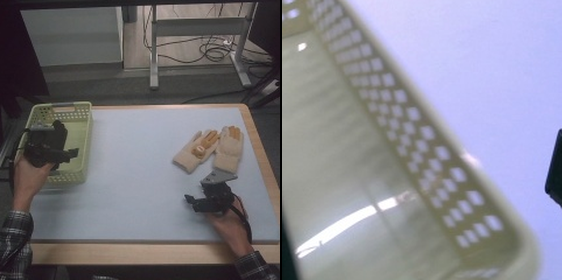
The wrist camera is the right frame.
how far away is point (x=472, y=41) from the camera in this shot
About 318 millimetres
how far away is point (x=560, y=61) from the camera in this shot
About 323 millimetres
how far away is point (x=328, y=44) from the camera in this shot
About 260 millimetres
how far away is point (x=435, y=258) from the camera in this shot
About 198 millimetres
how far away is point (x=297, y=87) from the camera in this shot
About 246 millimetres
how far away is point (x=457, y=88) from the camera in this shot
About 280 millimetres
